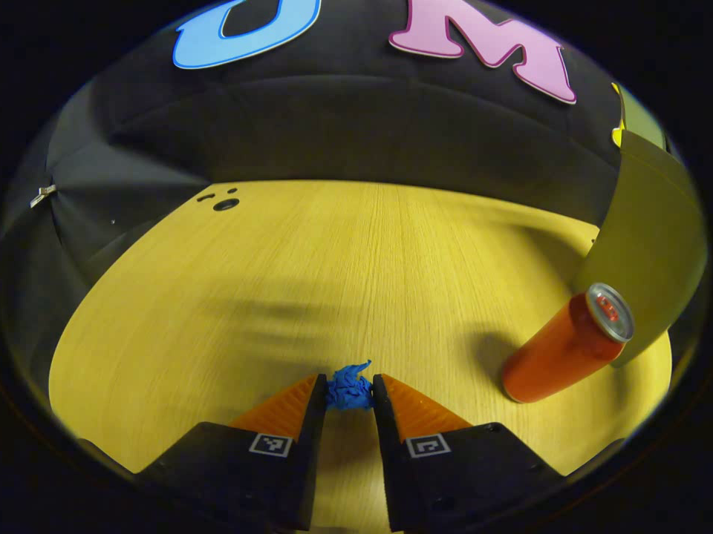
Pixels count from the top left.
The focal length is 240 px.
Which is more close to camera, the surface at column 263, row 313 or the surface at column 423, row 294? The surface at column 263, row 313, by the look of it.
Depth reading at the surface at column 398, row 288, in metres? 0.24 meters.
Tell me the distance from the viewpoint to the surface at column 482, row 116. Measure in metres. About 0.28 meters.
Based on this photo, what's the distance between the surface at column 482, row 116 and the surface at column 398, row 288, in metres? I get 0.37 meters.
depth from camera for the surface at column 361, row 148
Measure in metres. I'd estimate 0.38 meters.
